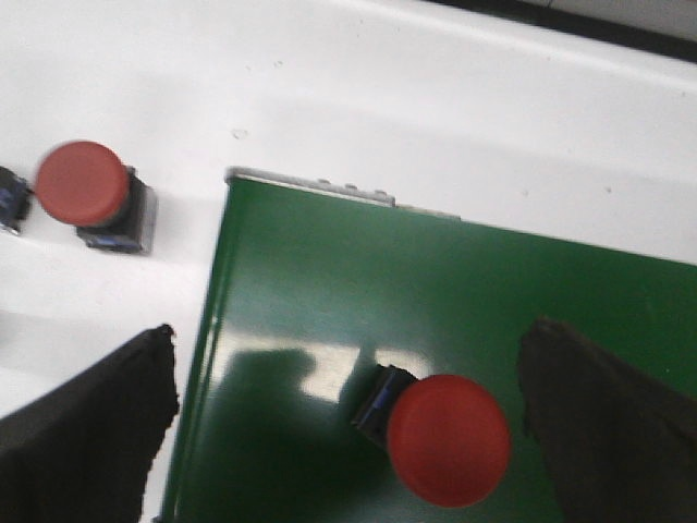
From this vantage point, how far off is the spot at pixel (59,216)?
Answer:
23.3 cm
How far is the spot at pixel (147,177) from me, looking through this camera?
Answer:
31.6 cm
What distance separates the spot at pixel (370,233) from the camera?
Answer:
24.7 cm
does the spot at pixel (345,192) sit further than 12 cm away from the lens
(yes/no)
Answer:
yes
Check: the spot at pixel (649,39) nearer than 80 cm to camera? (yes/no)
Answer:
yes
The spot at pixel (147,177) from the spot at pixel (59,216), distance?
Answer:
8.8 cm
